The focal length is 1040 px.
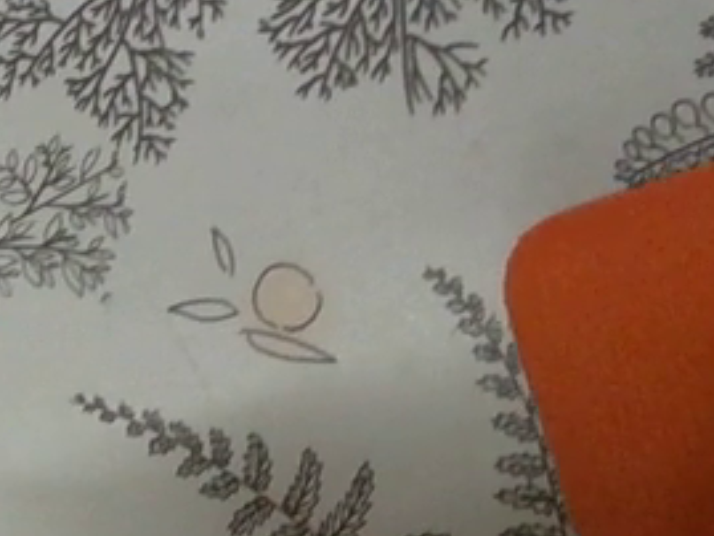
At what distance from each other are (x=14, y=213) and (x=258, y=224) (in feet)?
0.099

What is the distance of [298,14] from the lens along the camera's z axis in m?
0.105

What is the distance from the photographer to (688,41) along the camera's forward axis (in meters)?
0.094

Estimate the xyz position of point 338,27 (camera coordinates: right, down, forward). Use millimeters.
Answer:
(-2, -24, 104)

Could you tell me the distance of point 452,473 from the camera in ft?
0.342

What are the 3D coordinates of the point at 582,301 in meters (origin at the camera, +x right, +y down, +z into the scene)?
(0.021, 0.003, 0.097)

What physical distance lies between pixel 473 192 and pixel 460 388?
0.064ft

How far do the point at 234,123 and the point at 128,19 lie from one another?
0.017m

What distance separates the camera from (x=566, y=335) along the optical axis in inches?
3.85

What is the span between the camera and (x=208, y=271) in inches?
4.36

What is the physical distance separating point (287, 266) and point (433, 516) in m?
0.029

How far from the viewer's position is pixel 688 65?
3.72 inches

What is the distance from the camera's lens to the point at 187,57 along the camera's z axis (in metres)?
0.109

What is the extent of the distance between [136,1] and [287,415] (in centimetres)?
4.7

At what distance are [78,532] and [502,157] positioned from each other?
0.210 ft

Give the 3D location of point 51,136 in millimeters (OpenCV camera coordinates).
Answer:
(-34, -15, 115)

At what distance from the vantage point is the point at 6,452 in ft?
0.395

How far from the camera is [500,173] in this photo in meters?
0.100
